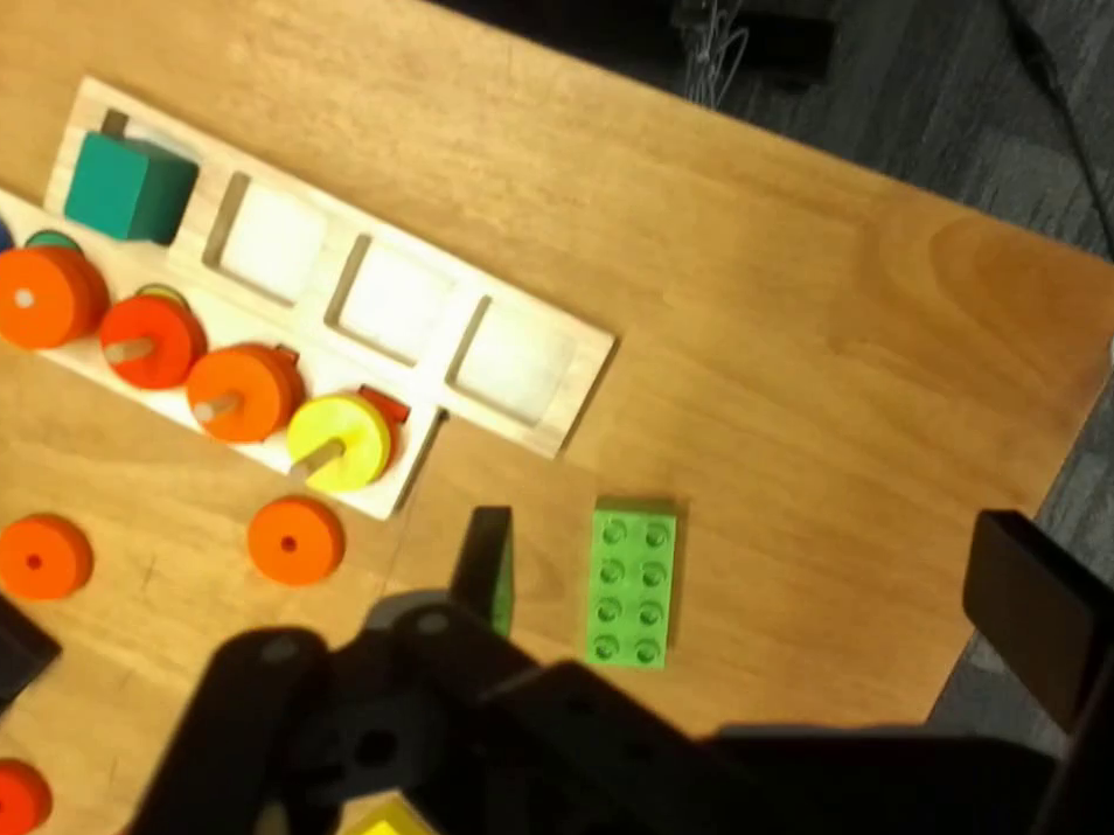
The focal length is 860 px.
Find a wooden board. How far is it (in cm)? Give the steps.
Pixel: (473, 348)
Edge pixels: (288, 333), (353, 206)
Size in the image = sqrt((353 - 288)^2 + (333 - 206)^2) = 143 px
True size ≈ 5.4 cm
Distance = focal length * true size / size in the image = 860 * 5.4 / 143 = 32.5 cm
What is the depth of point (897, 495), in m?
0.332
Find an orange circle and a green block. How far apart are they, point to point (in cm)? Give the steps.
Orange circle: pixel (297, 544), depth ≈ 35.5 cm
Green block: pixel (131, 179), depth ≈ 29.5 cm
Offset across the image ≈ 13.9 cm
Depth offset = 35.5 - 29.5 = 6.0 cm
Straight-line distance = sqrt(offset across the image^2 + depth offset^2) = sqrt(13.9^2 + 6.0^2) = 15.1 cm
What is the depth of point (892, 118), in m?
1.088
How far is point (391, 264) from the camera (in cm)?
32.6
